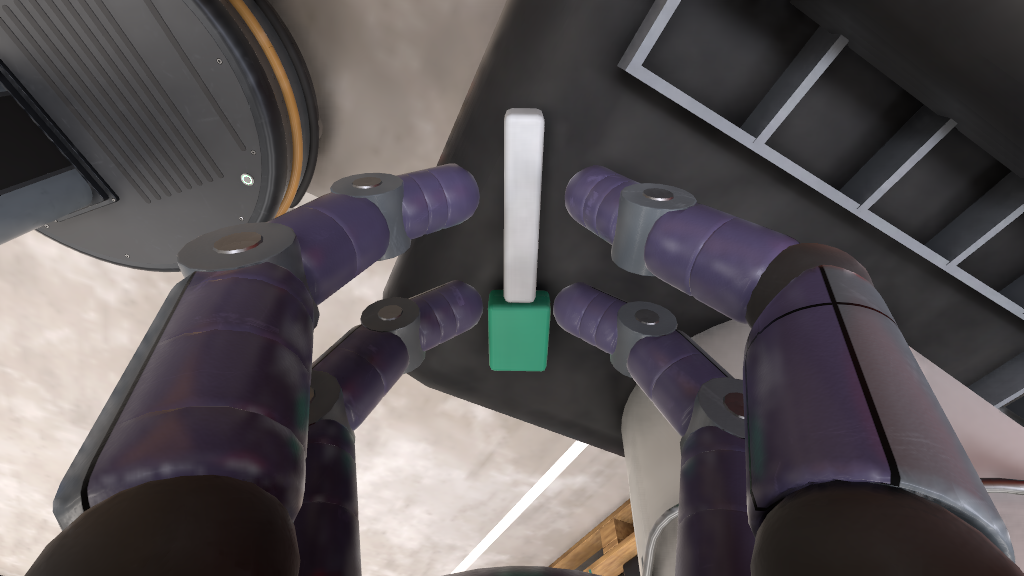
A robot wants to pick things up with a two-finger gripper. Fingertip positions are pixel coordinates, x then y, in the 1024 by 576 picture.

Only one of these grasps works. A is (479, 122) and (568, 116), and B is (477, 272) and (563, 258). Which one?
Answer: B

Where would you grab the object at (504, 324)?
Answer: [[484, 251], [559, 252]]

